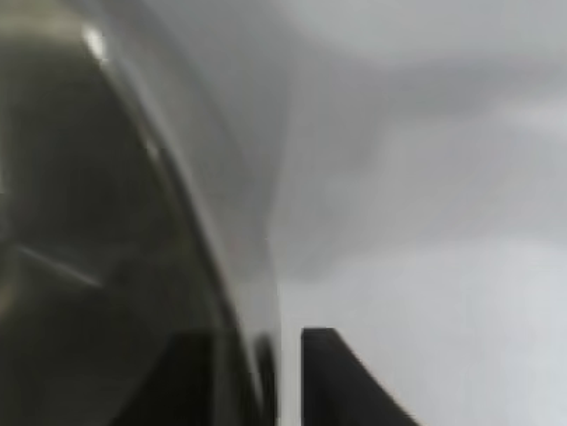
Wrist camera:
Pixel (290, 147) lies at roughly 17.5 cm from the camera.
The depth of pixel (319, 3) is 16.7 cm.
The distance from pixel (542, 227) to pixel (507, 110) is 2.8 cm.
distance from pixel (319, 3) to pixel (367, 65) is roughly 1.8 cm
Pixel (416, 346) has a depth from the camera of 17.9 cm.
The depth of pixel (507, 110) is 16.3 cm.
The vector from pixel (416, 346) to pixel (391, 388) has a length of 1.3 cm.
